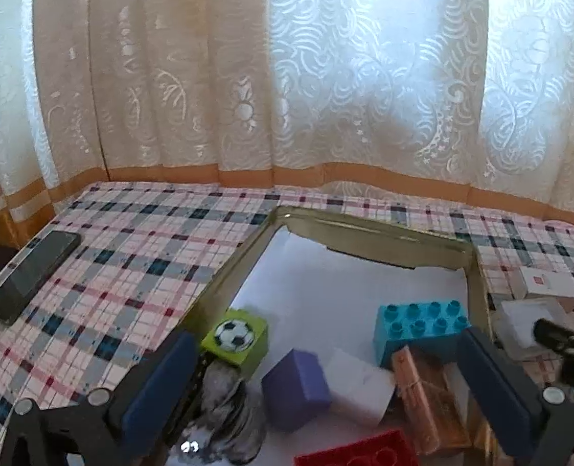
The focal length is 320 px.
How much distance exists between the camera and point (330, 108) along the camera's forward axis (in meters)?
0.386

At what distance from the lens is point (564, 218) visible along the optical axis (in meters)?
0.361

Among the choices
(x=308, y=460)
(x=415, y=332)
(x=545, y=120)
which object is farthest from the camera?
(x=545, y=120)

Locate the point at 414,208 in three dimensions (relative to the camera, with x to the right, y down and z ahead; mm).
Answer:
(174, -34, 402)

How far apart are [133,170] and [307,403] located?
1.559 feet

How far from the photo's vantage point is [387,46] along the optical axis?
327 millimetres

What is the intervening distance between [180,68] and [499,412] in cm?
46.4

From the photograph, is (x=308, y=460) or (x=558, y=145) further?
(x=558, y=145)

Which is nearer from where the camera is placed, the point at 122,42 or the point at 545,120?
the point at 545,120

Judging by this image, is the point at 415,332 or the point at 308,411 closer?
the point at 308,411

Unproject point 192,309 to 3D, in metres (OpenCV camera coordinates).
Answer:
(-0.064, 0.050, 0.199)

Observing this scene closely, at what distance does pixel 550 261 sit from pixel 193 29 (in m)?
0.559

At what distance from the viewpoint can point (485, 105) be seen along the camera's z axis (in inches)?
12.54

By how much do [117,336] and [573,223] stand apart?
2.121 ft

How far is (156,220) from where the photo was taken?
391 mm

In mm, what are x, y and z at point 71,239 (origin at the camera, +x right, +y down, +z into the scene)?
(-286, 7, 342)

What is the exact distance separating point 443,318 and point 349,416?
0.090 metres

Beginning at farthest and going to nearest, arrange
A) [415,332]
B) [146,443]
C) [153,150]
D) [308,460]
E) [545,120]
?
[153,150]
[545,120]
[415,332]
[308,460]
[146,443]

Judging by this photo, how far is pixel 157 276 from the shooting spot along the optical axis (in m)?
0.302

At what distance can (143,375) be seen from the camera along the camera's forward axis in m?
0.077

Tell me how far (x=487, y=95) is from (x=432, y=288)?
0.262 metres

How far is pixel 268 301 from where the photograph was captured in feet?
0.849

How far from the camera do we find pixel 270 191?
441 mm
